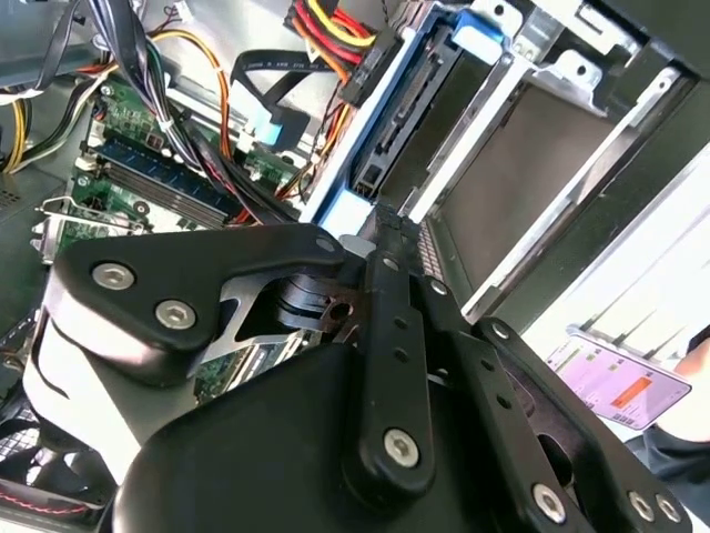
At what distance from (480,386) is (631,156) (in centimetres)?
11.3

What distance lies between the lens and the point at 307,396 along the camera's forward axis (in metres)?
0.073

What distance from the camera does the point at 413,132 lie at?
16.8cm

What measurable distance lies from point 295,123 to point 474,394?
0.100 meters

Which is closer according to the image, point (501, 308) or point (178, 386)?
point (178, 386)

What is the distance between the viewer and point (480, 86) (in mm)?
158

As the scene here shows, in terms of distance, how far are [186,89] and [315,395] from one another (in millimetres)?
288

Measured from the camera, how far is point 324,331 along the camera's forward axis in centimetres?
11.2

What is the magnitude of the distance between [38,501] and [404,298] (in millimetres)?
308

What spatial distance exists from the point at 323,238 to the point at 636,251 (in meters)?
0.347

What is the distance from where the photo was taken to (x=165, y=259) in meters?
0.082

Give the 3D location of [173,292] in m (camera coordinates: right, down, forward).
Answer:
(-0.031, 0.005, 0.076)

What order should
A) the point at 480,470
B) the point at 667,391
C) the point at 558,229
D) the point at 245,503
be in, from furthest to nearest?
the point at 667,391 > the point at 558,229 > the point at 480,470 > the point at 245,503

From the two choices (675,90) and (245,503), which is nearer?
(245,503)

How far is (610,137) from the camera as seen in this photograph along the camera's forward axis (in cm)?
15.2

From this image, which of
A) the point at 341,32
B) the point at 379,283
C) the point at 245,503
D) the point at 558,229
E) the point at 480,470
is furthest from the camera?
the point at 558,229

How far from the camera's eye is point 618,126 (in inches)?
5.92

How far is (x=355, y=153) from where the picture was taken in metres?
0.178

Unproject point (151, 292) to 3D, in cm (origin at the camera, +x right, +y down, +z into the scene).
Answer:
(-3.4, 0.5, 7.3)

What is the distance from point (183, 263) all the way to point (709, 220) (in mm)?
415

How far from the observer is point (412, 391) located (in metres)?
0.075

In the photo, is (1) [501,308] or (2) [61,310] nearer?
(2) [61,310]

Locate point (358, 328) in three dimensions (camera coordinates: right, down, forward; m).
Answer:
(0.001, 0.013, 0.091)
